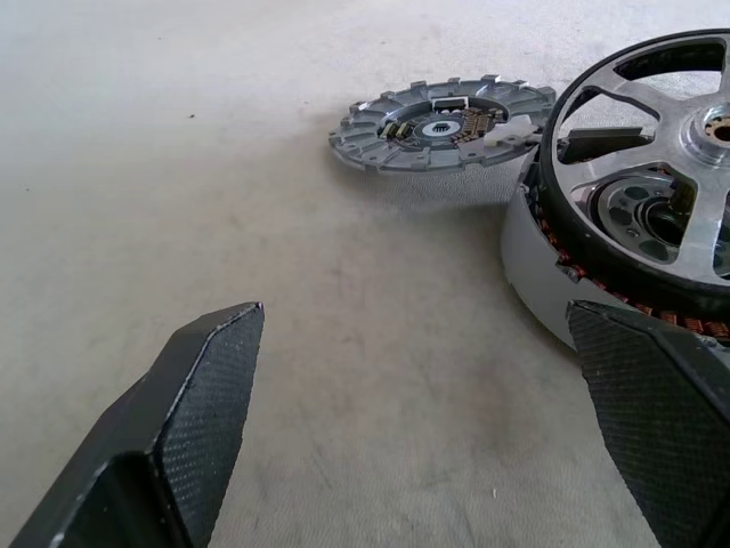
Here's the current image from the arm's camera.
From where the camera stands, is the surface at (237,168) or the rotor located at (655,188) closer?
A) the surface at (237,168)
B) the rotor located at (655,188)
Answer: B) the rotor located at (655,188)
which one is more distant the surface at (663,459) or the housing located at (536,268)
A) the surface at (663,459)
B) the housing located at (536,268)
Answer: B) the housing located at (536,268)
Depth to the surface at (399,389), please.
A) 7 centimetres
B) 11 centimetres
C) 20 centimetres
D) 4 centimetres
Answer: B) 11 centimetres
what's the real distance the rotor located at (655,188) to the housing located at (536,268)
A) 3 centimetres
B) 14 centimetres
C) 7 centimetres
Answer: A) 3 centimetres
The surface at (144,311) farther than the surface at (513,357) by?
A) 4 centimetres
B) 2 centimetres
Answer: B) 2 centimetres
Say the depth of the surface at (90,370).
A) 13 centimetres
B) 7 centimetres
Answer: A) 13 centimetres
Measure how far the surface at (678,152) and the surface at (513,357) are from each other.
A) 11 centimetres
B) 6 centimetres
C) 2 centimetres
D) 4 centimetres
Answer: B) 6 centimetres
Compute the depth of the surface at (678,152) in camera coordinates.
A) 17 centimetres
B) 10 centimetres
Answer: B) 10 centimetres
